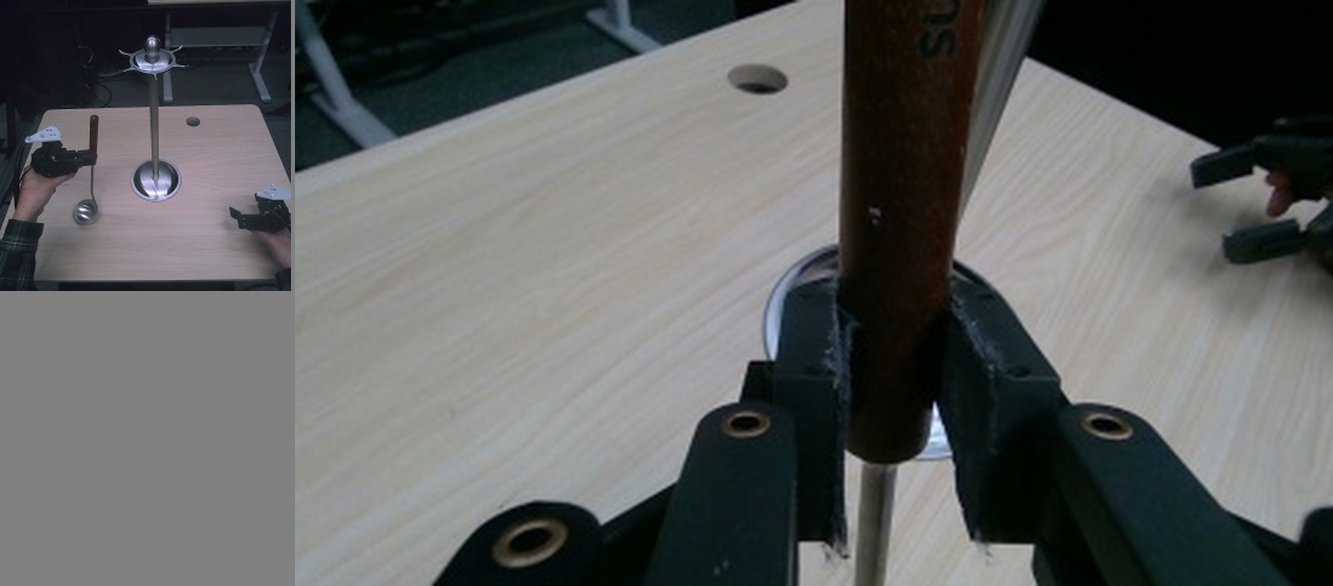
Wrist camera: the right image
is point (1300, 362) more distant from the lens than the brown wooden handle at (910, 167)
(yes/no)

yes

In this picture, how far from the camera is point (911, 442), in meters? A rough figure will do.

It's about 0.11m away.

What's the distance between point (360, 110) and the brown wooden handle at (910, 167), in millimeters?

My estimate is 1682mm.

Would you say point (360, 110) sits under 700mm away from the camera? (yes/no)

no

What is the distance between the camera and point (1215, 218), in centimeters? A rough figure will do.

It's 45cm away.

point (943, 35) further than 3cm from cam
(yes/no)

yes

